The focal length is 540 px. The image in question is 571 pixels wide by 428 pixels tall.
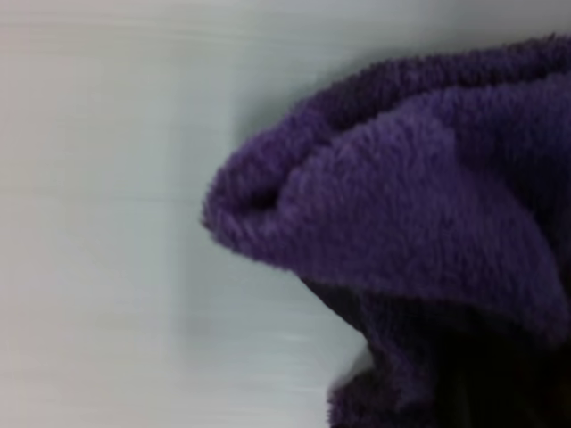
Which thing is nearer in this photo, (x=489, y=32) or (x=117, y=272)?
(x=489, y=32)

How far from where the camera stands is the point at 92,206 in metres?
0.127

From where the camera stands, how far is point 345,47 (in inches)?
4.47

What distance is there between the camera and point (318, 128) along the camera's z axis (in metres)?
0.119

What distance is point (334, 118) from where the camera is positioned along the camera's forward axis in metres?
0.120

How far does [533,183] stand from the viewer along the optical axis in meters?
0.116

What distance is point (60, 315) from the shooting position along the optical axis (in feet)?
0.448

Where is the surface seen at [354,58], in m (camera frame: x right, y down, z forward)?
(0.016, -0.034, 0.114)

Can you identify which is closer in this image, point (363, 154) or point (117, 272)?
point (363, 154)

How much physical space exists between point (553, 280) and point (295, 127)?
0.063 meters

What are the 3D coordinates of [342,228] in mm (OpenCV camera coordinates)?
(13, 2, 115)

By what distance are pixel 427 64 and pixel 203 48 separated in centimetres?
4.8

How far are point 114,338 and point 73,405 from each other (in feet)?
0.078

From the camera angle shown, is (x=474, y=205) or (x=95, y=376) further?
(x=95, y=376)

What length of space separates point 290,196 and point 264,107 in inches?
0.82

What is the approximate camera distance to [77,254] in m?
0.131

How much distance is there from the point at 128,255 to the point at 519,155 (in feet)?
0.298

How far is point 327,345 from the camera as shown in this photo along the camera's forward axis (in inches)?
5.39

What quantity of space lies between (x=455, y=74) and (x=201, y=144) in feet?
0.188

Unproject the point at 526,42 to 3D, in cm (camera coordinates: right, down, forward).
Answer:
(4.9, -3.5, 11.0)

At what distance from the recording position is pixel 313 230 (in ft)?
0.376
